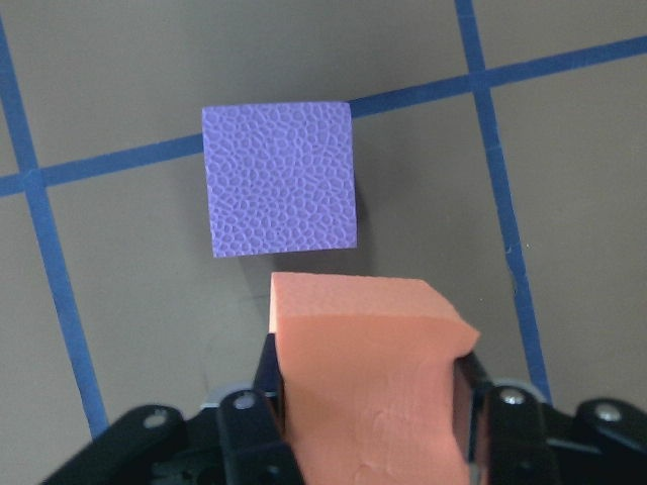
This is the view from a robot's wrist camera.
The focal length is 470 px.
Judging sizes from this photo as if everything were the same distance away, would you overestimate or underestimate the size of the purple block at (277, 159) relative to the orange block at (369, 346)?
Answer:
underestimate
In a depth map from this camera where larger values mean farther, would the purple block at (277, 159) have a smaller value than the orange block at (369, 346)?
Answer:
no
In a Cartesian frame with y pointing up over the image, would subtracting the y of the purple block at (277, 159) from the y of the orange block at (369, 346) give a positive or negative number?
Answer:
negative
